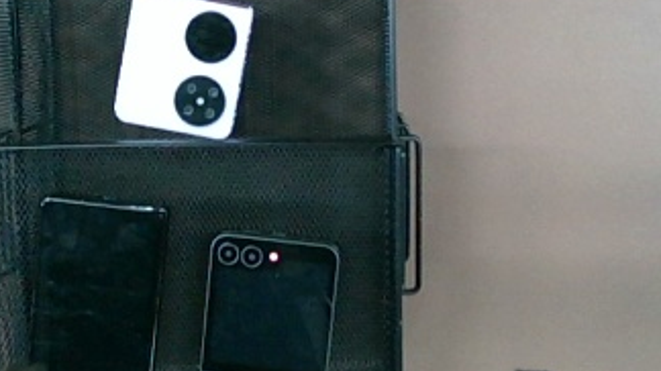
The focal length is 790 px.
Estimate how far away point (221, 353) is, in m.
0.445
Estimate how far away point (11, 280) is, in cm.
49.1
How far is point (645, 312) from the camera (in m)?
0.586
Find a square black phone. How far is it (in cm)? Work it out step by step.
Pixel: (100, 247)
Endpoints: (33, 328), (153, 338)
Size in the image = sqrt((153 - 33)**2 + (338 - 328)**2) = 120 px
Physical size ~ 6.8 cm
Distance = focal length * physical size / size in the image = 790 * 6.8 / 120 = 44.8 cm
